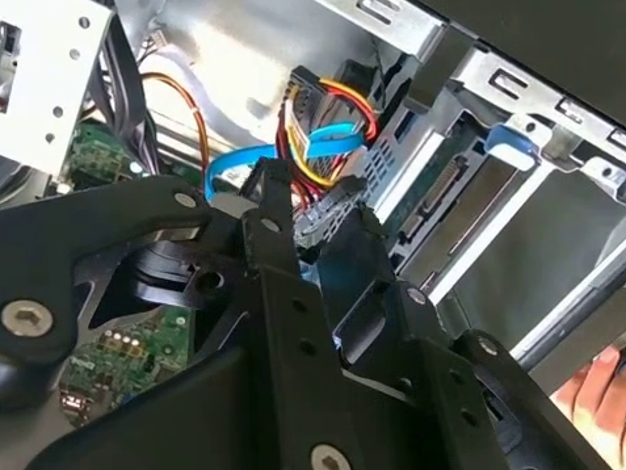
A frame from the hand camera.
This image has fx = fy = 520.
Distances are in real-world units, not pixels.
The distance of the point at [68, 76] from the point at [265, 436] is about five inches.
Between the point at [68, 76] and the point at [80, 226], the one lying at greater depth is the point at [68, 76].
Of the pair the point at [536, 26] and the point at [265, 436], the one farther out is the point at [536, 26].
